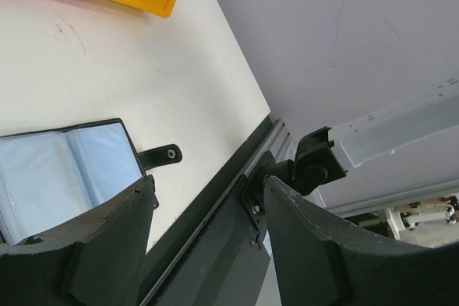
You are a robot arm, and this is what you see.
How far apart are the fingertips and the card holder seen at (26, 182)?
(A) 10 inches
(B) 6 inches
B
